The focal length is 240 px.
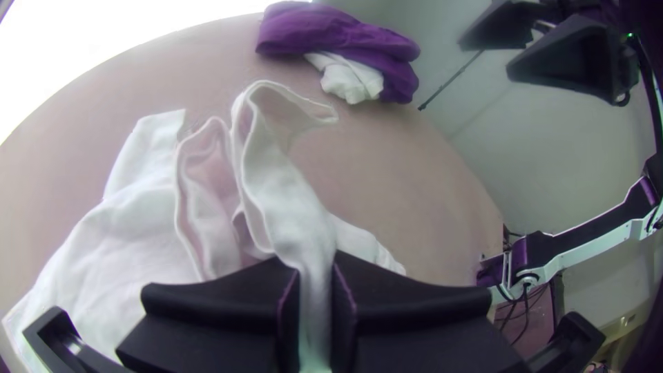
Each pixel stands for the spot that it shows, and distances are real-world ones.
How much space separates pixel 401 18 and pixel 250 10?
1.358 m

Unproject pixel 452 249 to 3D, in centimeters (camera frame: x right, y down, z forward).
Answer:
(21.6, 9.2, 32.0)

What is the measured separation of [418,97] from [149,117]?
68.90 inches

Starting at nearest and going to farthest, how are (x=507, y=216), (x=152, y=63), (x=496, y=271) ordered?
(x=152, y=63) → (x=496, y=271) → (x=507, y=216)

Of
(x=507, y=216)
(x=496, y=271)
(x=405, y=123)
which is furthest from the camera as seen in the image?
(x=507, y=216)

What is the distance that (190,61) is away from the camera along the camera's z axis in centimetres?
25.4

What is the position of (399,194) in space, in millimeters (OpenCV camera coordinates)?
(116, 4, 313)

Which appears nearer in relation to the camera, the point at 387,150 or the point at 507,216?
the point at 387,150

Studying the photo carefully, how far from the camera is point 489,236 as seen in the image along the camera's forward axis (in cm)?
40.3

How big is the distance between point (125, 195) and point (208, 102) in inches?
5.71

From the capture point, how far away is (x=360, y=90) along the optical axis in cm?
33.5

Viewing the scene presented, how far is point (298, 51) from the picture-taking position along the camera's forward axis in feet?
1.060

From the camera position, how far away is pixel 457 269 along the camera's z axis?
1.011 ft

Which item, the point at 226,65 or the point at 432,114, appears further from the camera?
the point at 432,114

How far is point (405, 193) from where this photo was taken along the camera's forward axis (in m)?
0.321

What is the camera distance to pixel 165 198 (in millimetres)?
150

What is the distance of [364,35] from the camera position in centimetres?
32.7

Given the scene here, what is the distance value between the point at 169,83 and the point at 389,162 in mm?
317

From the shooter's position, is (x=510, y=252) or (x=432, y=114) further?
(x=432, y=114)

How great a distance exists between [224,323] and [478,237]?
0.480m

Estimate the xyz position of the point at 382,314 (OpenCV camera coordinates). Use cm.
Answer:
(1.3, 2.4, 4.1)

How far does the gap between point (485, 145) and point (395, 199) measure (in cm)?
159.8

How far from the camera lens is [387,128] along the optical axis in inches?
14.67
